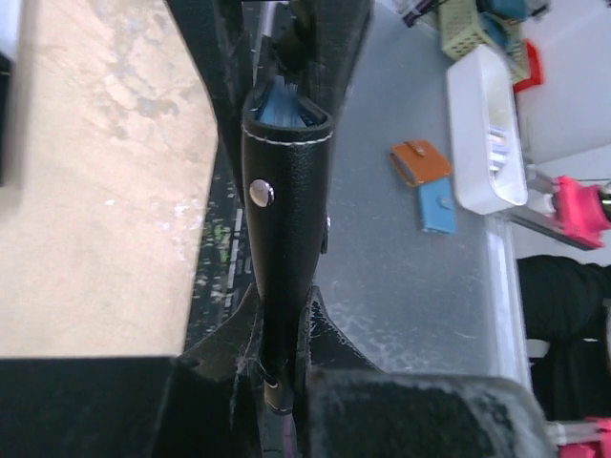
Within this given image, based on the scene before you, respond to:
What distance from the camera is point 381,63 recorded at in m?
0.676

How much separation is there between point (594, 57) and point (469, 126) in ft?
8.314

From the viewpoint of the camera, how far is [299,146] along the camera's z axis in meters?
0.080

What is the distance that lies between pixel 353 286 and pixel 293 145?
0.444 metres

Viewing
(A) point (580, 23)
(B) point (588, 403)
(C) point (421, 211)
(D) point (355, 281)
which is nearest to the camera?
(D) point (355, 281)

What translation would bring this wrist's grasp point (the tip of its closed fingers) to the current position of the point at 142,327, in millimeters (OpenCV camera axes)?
(-157, 69, 215)

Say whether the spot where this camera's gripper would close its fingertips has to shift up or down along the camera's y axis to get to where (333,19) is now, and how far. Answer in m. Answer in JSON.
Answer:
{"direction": "up", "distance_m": 0.077}

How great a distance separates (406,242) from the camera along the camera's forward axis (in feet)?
1.930

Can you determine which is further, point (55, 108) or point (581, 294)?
point (581, 294)

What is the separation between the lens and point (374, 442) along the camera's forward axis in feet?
0.097

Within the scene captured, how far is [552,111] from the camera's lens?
261.2 centimetres

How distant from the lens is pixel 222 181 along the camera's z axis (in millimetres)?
455

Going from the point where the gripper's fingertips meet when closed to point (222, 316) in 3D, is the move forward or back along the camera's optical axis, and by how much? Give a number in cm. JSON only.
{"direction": "forward", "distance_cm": 26.2}

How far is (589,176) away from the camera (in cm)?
211.4

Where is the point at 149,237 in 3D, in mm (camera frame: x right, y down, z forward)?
(-169, 5, 388)

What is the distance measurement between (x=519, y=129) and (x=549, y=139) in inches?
10.53

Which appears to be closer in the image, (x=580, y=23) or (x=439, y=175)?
(x=439, y=175)

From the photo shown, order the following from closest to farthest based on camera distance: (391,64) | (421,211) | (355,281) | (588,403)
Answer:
1. (355,281)
2. (421,211)
3. (391,64)
4. (588,403)

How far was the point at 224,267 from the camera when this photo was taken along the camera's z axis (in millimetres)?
426

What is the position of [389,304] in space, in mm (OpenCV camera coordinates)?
(115, 105, 537)

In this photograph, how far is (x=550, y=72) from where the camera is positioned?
2693 millimetres

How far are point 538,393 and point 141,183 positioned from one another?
3.519ft

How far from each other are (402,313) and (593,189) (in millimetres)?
632

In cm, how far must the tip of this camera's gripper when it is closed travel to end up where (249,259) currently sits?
30.1

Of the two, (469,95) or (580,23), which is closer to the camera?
(469,95)

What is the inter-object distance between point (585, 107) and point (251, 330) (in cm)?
306.7

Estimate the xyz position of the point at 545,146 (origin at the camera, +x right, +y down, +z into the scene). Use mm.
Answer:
(1661, -606, 2594)
